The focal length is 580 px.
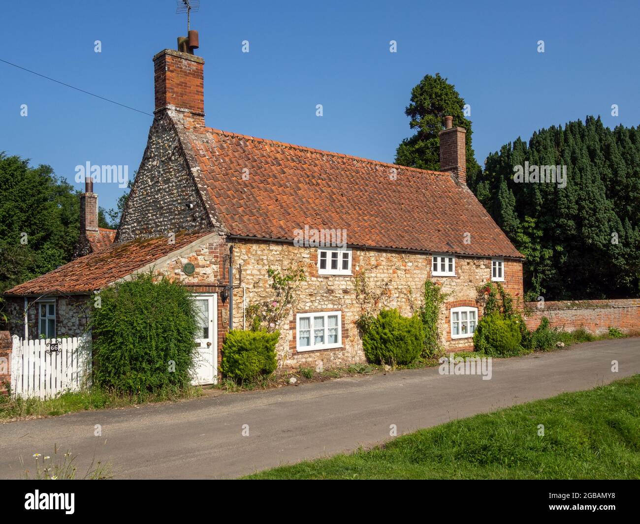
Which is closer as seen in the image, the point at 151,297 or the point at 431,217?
the point at 151,297

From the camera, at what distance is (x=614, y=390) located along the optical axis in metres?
12.8

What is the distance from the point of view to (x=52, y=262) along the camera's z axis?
3033 cm

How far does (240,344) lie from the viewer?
14.7m

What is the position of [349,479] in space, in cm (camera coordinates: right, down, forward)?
(35, 258, 684)

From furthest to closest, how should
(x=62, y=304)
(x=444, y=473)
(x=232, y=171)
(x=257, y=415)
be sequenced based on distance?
(x=232, y=171)
(x=62, y=304)
(x=257, y=415)
(x=444, y=473)

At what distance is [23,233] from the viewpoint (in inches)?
1073

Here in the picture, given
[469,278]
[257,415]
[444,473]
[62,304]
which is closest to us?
[444,473]

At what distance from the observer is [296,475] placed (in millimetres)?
7273

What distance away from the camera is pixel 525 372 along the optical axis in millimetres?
17203

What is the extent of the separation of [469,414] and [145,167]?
12.9m

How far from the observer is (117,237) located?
1986 centimetres

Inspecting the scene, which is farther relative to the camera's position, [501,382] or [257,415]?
[501,382]

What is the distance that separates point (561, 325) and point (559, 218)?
23.8 feet

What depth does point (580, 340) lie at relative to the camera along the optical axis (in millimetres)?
25625

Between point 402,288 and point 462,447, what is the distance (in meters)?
11.1

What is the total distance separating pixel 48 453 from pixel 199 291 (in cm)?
639

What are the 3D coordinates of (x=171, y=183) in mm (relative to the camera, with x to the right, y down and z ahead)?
(-4456, -2365, 17375)

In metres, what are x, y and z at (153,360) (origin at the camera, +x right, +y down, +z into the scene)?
(-3.71, 2.21, 12.93)

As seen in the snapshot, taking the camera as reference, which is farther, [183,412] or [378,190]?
[378,190]

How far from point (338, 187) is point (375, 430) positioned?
1183 cm

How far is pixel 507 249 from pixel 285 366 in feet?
39.1

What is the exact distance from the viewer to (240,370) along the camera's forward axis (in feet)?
48.3
